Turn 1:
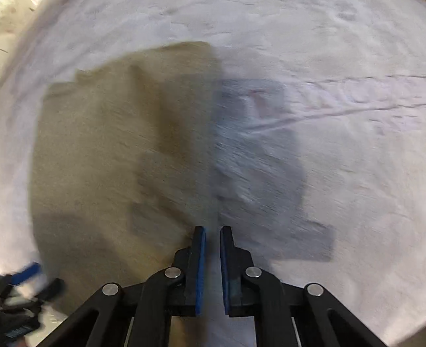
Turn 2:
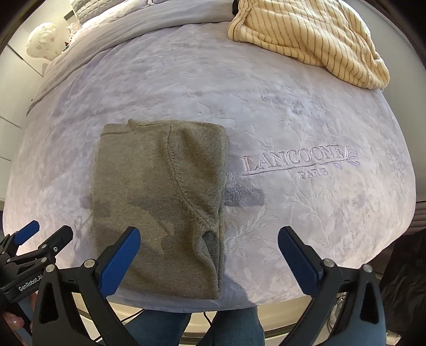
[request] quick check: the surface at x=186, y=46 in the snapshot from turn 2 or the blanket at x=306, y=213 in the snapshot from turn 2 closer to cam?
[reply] the blanket at x=306, y=213 in the snapshot from turn 2
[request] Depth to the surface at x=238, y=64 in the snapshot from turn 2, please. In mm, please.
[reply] roughly 321 mm
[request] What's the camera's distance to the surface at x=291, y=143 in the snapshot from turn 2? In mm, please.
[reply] roughly 261 mm
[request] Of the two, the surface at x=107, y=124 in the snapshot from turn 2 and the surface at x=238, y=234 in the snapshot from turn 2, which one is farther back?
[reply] the surface at x=107, y=124 in the snapshot from turn 2
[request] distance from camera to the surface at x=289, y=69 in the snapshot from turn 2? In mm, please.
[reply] roughly 312 mm
